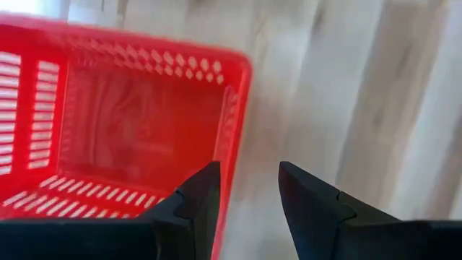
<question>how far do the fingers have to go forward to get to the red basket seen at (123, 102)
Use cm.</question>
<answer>roughly 8 cm</answer>
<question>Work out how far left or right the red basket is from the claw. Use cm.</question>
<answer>left: 9 cm</answer>
